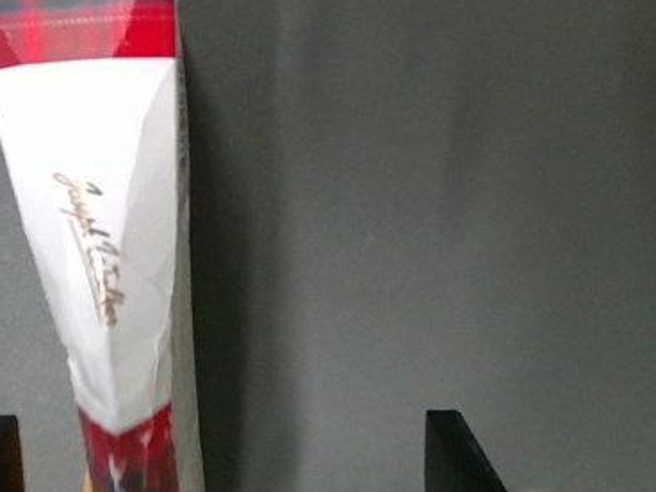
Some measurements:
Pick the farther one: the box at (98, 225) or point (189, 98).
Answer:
point (189, 98)
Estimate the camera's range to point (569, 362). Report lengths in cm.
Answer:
27.6
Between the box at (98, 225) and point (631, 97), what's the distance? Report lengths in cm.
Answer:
20.6
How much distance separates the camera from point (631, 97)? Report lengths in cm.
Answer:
25.7
